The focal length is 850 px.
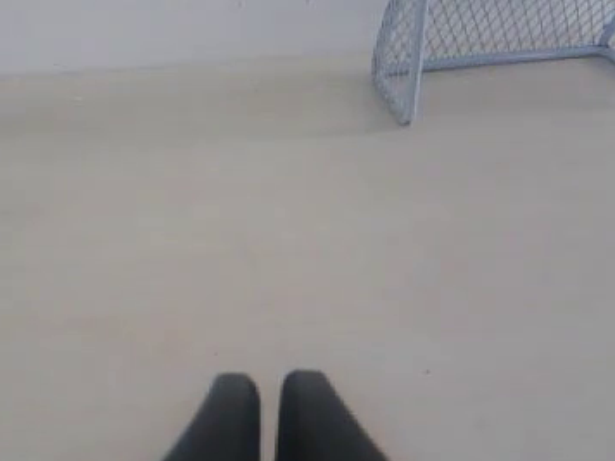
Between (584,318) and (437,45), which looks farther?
(437,45)

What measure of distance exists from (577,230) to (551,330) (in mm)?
95

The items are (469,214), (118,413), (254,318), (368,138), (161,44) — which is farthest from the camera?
(161,44)

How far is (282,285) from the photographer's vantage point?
1.443ft

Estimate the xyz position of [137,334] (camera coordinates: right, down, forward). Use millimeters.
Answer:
(-82, 50, 407)

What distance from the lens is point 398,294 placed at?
0.44 m

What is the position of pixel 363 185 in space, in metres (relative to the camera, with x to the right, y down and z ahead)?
(0.035, -0.028, 0.529)

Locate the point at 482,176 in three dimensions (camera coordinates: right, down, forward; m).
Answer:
(0.109, -0.033, 0.538)

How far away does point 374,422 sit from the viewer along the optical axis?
0.36 metres

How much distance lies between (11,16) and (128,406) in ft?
1.24

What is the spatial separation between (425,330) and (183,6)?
35.6 cm

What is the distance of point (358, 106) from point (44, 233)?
25.4cm

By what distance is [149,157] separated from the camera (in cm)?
55.5

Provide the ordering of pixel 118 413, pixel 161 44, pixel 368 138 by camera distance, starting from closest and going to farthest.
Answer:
pixel 118 413 < pixel 368 138 < pixel 161 44

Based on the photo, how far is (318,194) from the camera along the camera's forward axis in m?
0.52

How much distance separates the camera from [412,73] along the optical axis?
58.0 centimetres

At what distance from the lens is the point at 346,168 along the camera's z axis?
1.788 ft

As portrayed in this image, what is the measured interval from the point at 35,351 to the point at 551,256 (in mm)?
272

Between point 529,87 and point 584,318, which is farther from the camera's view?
point 529,87

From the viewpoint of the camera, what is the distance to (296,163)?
1.808ft

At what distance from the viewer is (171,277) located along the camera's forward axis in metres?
0.45

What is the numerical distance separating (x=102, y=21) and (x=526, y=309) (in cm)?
39.4

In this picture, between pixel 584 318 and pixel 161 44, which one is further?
pixel 161 44
